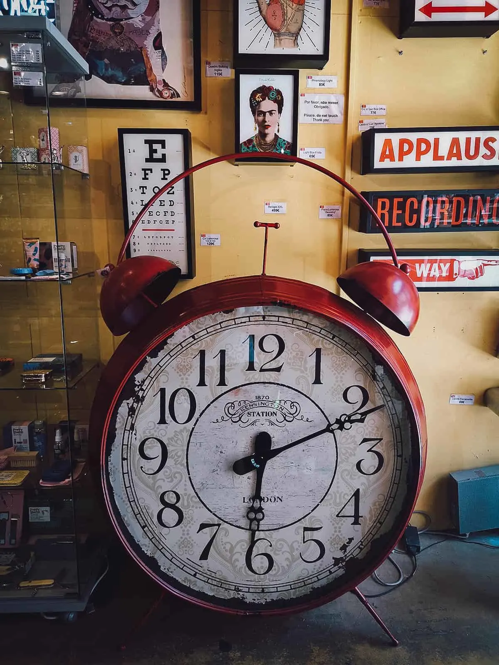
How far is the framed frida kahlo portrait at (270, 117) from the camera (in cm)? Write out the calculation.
Edges: (266, 70), (266, 152)
Real span ~ 29.1 cm
Span in the image = 152 - 70 = 82 px
Focal length ~ 490 px
Depth = focal length * real span / span in the image = 490 * 29.1 / 82 = 173.9 cm
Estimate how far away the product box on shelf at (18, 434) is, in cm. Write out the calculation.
Edges: (18, 421), (18, 452)
Real span ~ 11.0 cm
Span in the image = 452 - 421 = 31 px
Depth = focal length * real span / span in the image = 490 * 11.0 / 31 = 173.9 cm
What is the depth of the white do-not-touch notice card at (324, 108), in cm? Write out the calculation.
Edges: (299, 108), (344, 108)
Real span ~ 16.4 cm
Span in the image = 344 - 299 = 45 px
Depth = focal length * real span / span in the image = 490 * 16.4 / 45 = 178.6 cm
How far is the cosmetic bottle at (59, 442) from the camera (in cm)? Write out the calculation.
Edges: (59, 427), (59, 458)
Real span ~ 10.6 cm
Span in the image = 458 - 427 = 31 px
Depth = focal length * real span / span in the image = 490 * 10.6 / 31 = 167.5 cm
